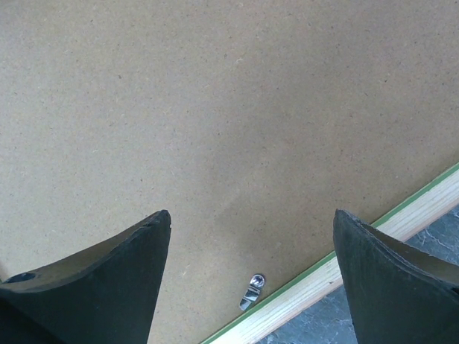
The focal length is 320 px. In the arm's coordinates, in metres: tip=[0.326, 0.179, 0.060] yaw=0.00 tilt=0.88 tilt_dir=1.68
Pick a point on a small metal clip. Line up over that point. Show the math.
Small metal clip: at (258, 281)
Going straight down, the gripper lands at: (260, 207)
Gap right in the image ≈ -0.002 m
Gap up in the image ≈ -0.044 m
Image right, in the arm's axes = (cos(yaw), sin(yaw)) = (cos(0.00), sin(0.00)) = (1.000, 0.000)
Image up, in the arm's axes = (-sin(yaw), cos(yaw)) = (0.000, 1.000)
Move = gap right · image right + gap up · image up = -0.002 · (1.000, 0.000) + (-0.044) · (0.000, 1.000) = (-0.002, -0.044) m
Goal = tip + move = (0.326, 0.179) + (-0.002, -0.044) = (0.324, 0.135) m
Length of the move = √((-0.002)² + (-0.044)²) = 0.044 m
Lined up already (within 0.02 m)? 0.044 ≥ 0.02, so no
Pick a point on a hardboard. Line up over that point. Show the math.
Hardboard: at (255, 115)
Going straight down, the gripper lands at: (260, 207)
Gap right in the image ≈ -0.003 m
Gap up in the image ≈ 0.054 m
Image right, in the arm's axes = (cos(yaw), sin(yaw)) = (cos(0.00), sin(0.00)) = (1.000, 0.000)
Image up, in the arm's axes = (-sin(yaw), cos(yaw)) = (0.000, 1.000)
Move = gap right · image right + gap up · image up = -0.003 · (1.000, 0.000) + 0.054 · (0.000, 1.000) = (-0.003, 0.054) m
Goal = tip + move = (0.326, 0.179) + (-0.003, 0.054) = (0.323, 0.233) m
Length of the move = √((-0.003)² + 0.054²) = 0.054 m
Lined up already (within 0.02 m)? 0.054 ≥ 0.02, so no
